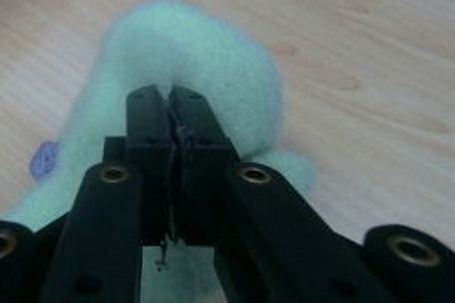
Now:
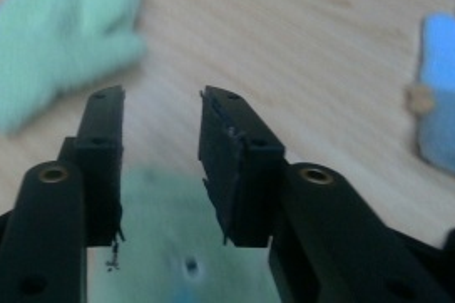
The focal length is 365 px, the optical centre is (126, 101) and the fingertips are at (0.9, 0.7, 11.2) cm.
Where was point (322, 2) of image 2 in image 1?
[415, 129]
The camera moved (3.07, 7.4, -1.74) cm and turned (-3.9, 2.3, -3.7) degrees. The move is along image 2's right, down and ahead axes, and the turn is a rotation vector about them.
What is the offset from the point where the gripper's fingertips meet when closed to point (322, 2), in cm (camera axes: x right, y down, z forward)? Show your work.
In image 1: (415, 129)
Lens distortion: small
Corrected for the turn = (415, 129) rotated by (3.9, -2.3, 3.7) degrees = (389, 121)
Parallax in y = 121 - 2 = 119 px
Pixels from centre = 121 - 101 = 20 px
Depth = (focal length * move down - pixels from centre * move ahead) / parallax = (365 * 7.4 - 20 * (-1.74)) / 119 = (2701 - (-34.8)) / 119 = 2735.8 / 119 = 23.0 cm
Right of the camera = (x - centre x) * depth / focal length = (322 - 126) * 23.0 / 365 = 12.4 cm
Down from the camera = (y - centre y) * depth / focal length = (2 - 101) * 23.0 / 365 = -6.2 cm
From the fingertips = (right, down, depth) - fingertips = (12.4, -6.2, 23.0) - (0.9, 0.7, 11.2) = (11.5, -6.9, 11.8) cm
Would the fingertips close on that exact spot? no
